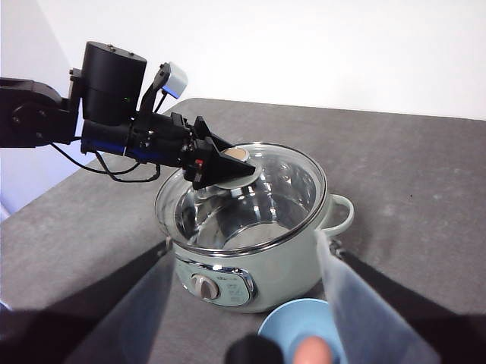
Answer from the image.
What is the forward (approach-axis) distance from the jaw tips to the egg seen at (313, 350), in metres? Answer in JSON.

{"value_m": 0.170}

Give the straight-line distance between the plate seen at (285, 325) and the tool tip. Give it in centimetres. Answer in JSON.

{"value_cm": 31.7}

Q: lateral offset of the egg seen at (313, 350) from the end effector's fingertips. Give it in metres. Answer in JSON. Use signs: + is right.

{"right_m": 0.071}

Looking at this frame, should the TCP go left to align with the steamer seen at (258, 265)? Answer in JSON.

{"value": false}

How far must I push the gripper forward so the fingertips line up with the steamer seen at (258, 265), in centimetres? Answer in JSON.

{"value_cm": 21.3}

